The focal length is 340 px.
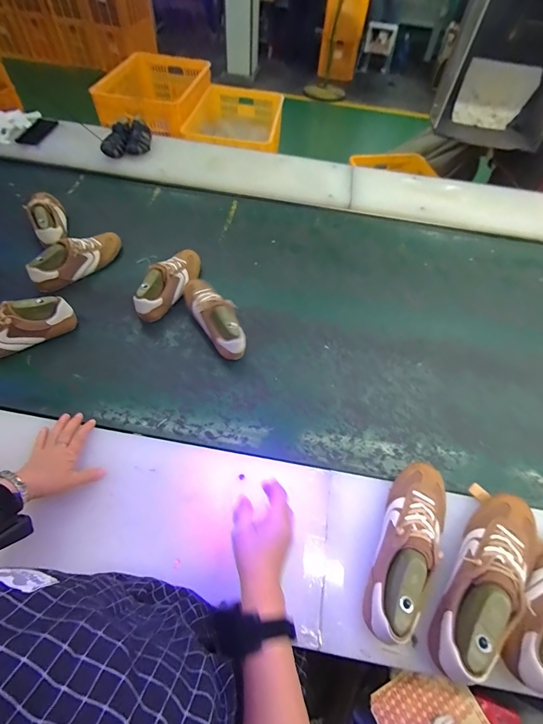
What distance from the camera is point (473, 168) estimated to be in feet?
6.206

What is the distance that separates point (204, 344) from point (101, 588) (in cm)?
55.2

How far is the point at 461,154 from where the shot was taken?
1.830 metres

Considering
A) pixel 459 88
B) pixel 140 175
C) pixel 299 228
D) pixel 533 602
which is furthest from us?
pixel 459 88

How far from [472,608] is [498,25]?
1.736 m

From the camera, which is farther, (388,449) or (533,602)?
(388,449)

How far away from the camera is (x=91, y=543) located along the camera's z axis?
50.2cm

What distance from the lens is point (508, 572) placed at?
0.446 metres

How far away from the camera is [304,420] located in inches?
27.27

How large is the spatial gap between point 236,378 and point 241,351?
0.061m

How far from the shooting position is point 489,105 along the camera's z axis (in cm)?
148.7

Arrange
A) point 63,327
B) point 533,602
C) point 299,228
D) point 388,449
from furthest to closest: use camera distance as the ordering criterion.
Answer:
point 299,228
point 63,327
point 388,449
point 533,602

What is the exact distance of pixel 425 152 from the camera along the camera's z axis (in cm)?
182.6

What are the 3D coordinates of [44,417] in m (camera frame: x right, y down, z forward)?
(-0.432, 0.106, 0.639)

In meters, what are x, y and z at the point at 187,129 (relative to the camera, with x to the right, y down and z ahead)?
(-0.412, -1.148, 1.656)

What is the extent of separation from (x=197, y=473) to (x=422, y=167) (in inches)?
77.10

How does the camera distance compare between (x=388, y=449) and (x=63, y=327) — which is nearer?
(x=388, y=449)

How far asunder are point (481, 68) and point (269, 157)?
105.3 cm

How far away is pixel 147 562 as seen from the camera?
501 millimetres

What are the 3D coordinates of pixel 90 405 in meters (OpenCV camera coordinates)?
(-0.360, 0.086, 0.668)

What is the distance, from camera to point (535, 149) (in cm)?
138.7

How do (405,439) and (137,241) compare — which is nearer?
(405,439)

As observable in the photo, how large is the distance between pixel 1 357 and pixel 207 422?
0.486 m
